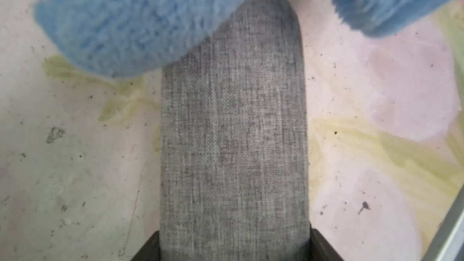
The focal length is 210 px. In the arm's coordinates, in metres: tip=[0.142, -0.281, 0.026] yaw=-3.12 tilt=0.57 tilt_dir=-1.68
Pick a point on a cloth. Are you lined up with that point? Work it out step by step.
Cloth: at (234, 237)
Where the gripper would land: (236, 243)
Error right in the image ≈ -0.003 m
Error up in the image ≈ 0.009 m
Image right, in the arm's axes = (cos(yaw), sin(yaw)) = (cos(-3.12), sin(-3.12)) = (-1.000, -0.022)
Image up, in the arm's axes = (-sin(yaw), cos(yaw)) = (0.022, -1.000)
Move = error right × image right + error up × image up = -0.003 × (-1.000, -0.022) + 0.009 × (0.022, -1.000) = (0.003, -0.009) m
Goal = tip + move = (0.142, -0.281) + (0.003, -0.009) = (0.145, -0.290) m
Length of the move = √(0.003² + (-0.009)²) = 0.009 m
Lined up (within 0.02 m)? 0.009 < 0.02, so yes
